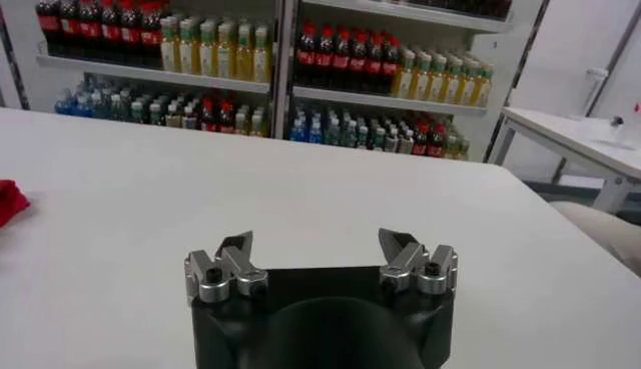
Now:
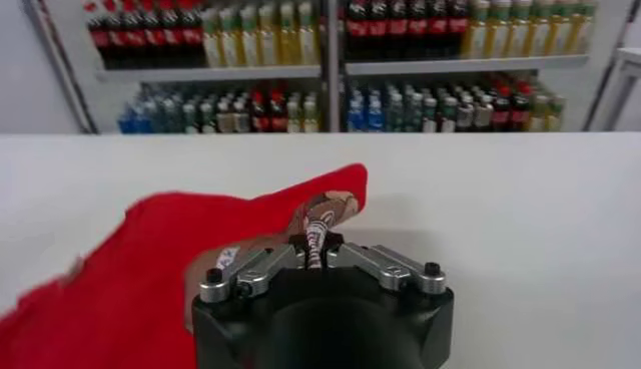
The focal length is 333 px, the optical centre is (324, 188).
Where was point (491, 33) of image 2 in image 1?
[415, 79]
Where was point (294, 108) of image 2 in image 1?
[242, 120]
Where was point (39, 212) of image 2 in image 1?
[10, 170]
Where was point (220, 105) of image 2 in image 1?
[170, 107]
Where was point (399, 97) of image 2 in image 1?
[337, 122]
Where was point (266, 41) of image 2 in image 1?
[222, 55]
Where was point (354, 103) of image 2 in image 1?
[297, 122]
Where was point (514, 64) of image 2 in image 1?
[432, 107]
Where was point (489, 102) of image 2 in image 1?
[411, 136]
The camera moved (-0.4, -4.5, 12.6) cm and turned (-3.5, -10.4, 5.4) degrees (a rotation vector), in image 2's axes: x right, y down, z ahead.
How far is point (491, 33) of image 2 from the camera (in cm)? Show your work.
Match in image 1: (415, 79)
Lens distortion: small
Corrected for the turn = (415, 79) rotated by (3.5, 10.4, -5.4) degrees = (474, 36)
Disparity in x = 474 - 491 = -17 px
Pixels from centre = 474 - 324 = 150 px
Depth = (focal length · move right - pixels from centre · move ahead) / disparity = (333 · (-0.4) - 150 · 12.6) / (-17) = (-133.2 - 1890) / (-17) = -2023.2 / (-17) = 119.0 cm
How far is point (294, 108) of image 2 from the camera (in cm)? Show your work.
Match in image 1: (242, 120)
Lens distortion: small
Corrected for the turn = (242, 120) rotated by (3.5, 10.4, -5.4) degrees = (296, 106)
Disparity in x = 296 - 294 = 2 px, too small to triangulate
Depth by eye ≈ 134.9 cm
